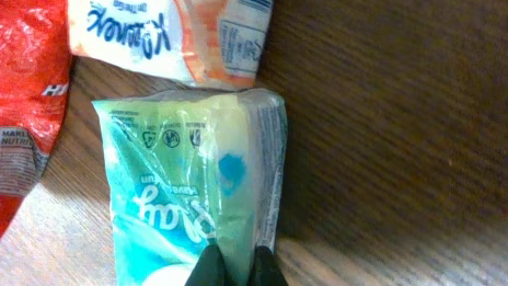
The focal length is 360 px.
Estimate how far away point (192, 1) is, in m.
0.09
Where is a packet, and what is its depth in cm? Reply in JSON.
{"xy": [193, 143], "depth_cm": 8.3}
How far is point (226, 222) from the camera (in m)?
0.08
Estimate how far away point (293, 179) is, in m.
0.10
